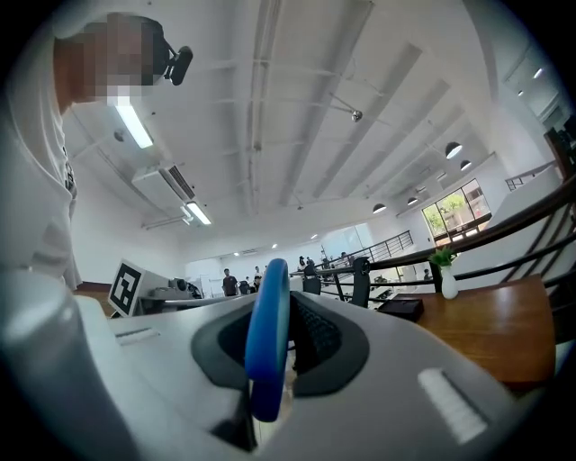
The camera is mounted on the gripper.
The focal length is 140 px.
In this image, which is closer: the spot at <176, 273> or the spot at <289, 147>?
spot at <289, 147>
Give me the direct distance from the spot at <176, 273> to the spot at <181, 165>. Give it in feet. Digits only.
13.0
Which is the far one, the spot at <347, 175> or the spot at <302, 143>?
spot at <347, 175>
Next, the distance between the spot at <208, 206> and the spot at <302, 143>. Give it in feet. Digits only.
10.8
